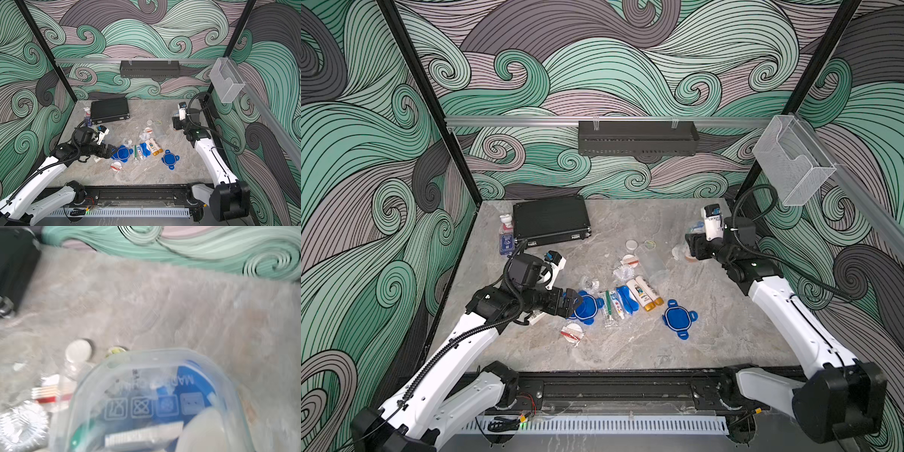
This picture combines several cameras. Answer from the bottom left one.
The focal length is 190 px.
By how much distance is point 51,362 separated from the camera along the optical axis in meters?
0.357

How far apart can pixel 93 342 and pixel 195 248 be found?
0.315 meters

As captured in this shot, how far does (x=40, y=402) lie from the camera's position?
1.059 ft

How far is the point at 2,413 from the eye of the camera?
315 mm

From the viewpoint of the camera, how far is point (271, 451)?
0.300 m

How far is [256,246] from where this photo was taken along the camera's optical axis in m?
0.420

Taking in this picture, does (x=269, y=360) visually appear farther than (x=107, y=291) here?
No

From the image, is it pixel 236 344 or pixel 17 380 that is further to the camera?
pixel 236 344

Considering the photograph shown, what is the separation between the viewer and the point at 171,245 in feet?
1.522

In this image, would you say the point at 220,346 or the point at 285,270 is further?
the point at 285,270

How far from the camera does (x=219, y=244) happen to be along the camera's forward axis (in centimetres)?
43.6

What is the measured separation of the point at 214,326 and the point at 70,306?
30.9cm

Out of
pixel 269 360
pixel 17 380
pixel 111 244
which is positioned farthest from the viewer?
pixel 111 244

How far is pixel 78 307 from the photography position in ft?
1.362

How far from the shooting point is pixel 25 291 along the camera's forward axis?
1.421 ft

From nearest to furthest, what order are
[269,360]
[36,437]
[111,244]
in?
[36,437]
[269,360]
[111,244]

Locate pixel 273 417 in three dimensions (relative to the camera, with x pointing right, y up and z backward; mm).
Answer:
(208, -123, -323)

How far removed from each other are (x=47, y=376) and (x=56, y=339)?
0.228ft

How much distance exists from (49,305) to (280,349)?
488 mm

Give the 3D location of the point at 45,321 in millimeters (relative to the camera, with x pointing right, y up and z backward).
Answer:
(-213, 33, -397)

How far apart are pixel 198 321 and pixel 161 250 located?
0.666 ft

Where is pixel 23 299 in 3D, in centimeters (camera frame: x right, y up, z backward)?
(-27.3, 8.0, -42.2)

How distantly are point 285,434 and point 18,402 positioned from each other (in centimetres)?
43.9
